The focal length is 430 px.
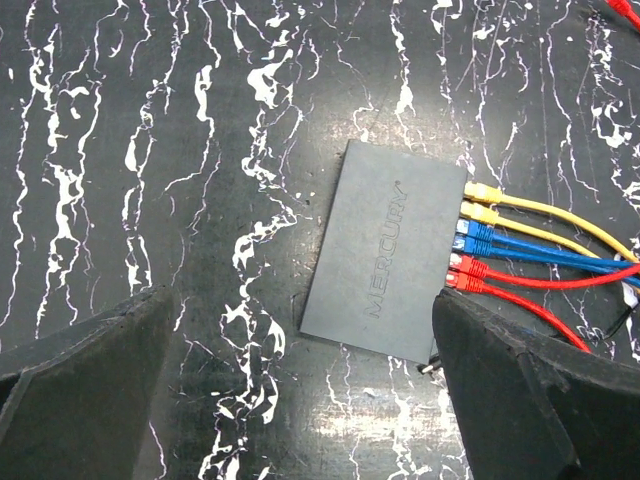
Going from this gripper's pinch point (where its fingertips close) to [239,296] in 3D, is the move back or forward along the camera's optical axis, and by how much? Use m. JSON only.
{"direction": "forward", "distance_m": 0.199}

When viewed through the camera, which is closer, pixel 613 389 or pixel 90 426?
pixel 613 389

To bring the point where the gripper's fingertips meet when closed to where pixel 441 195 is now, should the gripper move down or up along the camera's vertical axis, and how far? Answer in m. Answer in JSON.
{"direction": "up", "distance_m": 0.054}

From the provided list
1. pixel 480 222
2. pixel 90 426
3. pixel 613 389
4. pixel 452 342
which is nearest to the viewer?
pixel 613 389

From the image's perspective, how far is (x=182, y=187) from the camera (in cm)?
36.0

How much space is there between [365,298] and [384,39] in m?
0.237

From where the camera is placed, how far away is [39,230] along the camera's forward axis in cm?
34.8

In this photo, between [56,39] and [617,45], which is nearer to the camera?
[56,39]

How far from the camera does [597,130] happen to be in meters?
0.390

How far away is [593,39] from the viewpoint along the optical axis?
1.330ft

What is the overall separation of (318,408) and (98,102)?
317mm

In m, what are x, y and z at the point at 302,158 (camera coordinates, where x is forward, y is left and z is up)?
(0.370, 0.015, 0.069)

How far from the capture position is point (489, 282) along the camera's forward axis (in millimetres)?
360

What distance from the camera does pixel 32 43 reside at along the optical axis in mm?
375

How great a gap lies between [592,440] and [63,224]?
382 mm

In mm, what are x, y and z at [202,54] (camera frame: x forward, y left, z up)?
(382, 105, 165)

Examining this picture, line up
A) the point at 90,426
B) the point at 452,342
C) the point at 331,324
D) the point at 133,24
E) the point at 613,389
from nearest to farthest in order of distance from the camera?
the point at 613,389 < the point at 90,426 < the point at 452,342 < the point at 331,324 < the point at 133,24

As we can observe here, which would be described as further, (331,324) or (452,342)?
(331,324)

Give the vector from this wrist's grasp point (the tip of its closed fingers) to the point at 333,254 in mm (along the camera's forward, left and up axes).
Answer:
(183, -16, 8)

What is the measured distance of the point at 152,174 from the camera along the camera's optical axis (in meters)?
0.361

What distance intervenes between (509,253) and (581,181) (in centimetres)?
10.1

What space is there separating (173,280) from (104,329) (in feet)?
0.837

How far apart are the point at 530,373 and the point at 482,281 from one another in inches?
10.94

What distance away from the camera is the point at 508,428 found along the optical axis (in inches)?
3.77

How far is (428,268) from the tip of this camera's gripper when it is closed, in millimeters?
206

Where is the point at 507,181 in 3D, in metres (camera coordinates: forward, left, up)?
(0.377, -0.162, 0.050)

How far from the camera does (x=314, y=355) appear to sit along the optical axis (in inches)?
13.51
